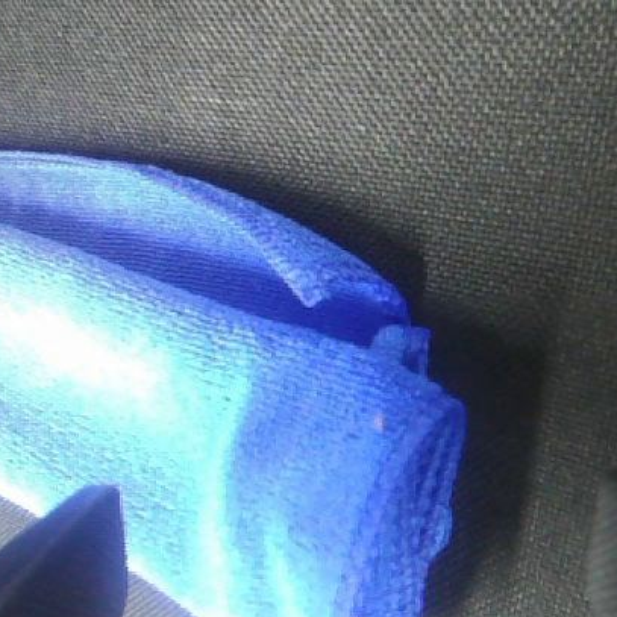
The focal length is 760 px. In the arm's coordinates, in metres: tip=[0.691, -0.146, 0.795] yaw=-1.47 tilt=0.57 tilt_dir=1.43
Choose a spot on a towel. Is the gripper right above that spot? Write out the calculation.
Towel: at (85, 322)
Where the gripper would land: (358, 529)
Offset right in the image ~ -0.069 m
Offset up in the image ~ 0.024 m
Image right, in the arm's axes = (cos(yaw), sin(yaw)) = (cos(-1.47), sin(-1.47)) = (0.101, -0.995)
Image up, in the arm's axes = (-sin(yaw), cos(yaw)) = (0.995, 0.101)
Move = offset right * image right + offset up * image up = -0.069 * (0.101, -0.995) + 0.024 * (0.995, 0.101) = (0.017, 0.071) m
New position = tip + move = (0.691, -0.146) + (0.017, 0.071) = (0.708, -0.075) m
Distance to move = sqrt(0.017**2 + 0.071**2) = 0.073 m
Lined up (within 0.02 m)? 0.073 >= 0.02, so no
